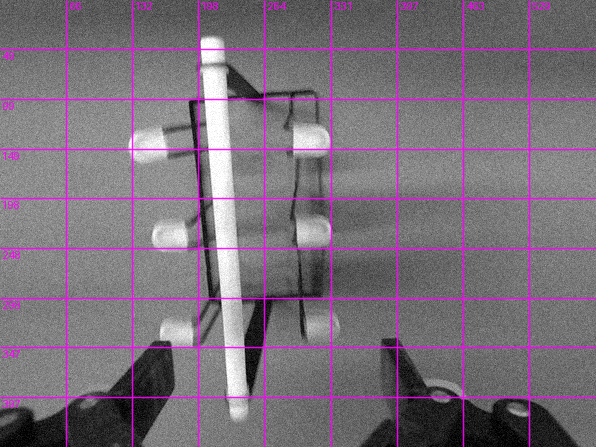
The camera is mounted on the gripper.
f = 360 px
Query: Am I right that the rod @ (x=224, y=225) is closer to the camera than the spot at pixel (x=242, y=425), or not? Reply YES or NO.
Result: YES.
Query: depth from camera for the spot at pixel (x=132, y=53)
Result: 37 centimetres.
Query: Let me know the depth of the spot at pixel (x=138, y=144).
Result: 23 centimetres.
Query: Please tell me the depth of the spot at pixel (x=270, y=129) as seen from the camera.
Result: 38 centimetres.
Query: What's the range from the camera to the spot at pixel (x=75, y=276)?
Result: 42 centimetres.
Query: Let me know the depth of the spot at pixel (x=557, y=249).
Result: 41 centimetres.
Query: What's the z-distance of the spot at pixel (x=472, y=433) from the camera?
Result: 10 centimetres.
